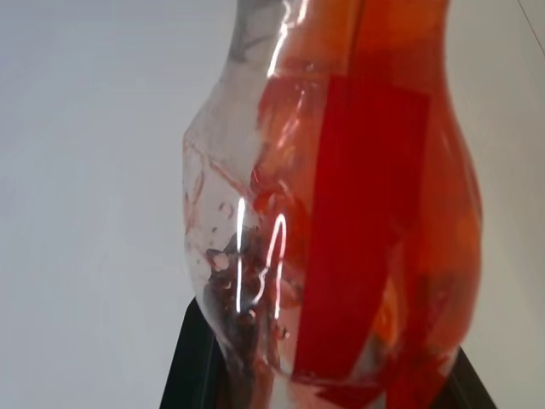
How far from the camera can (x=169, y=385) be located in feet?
0.199

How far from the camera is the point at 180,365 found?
2.45 inches

